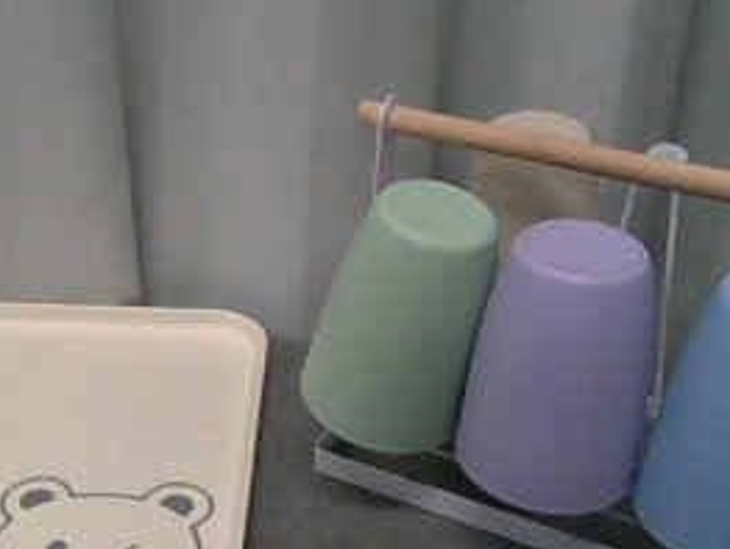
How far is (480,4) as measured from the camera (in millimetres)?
628

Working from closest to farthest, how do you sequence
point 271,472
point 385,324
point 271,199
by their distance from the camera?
point 385,324 < point 271,472 < point 271,199

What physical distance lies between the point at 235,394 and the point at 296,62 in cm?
18.7

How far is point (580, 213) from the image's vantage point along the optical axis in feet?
1.789

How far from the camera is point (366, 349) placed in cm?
47.5

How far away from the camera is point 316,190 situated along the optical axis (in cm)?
64.3

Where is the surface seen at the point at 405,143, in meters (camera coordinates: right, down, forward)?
(0.020, -0.068, 0.590)

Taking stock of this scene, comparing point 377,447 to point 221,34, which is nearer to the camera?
point 377,447

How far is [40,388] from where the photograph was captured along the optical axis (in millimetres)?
622

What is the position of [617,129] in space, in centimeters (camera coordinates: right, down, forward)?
(13.6, -7.8, 62.9)

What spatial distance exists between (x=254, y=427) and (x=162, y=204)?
157mm

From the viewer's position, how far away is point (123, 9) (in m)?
0.613

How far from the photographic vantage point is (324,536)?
1.722 ft

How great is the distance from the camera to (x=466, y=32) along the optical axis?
0.635 m

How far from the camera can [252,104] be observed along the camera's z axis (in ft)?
2.060

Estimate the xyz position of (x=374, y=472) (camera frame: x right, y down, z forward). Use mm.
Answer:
(4, 96, 538)

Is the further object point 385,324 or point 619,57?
point 619,57

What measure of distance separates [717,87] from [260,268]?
282mm

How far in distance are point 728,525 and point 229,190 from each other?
0.343m

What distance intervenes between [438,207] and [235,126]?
0.646ft

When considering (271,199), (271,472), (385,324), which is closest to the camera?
(385,324)

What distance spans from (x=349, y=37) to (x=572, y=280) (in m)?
0.237

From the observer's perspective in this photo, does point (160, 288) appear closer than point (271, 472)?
No
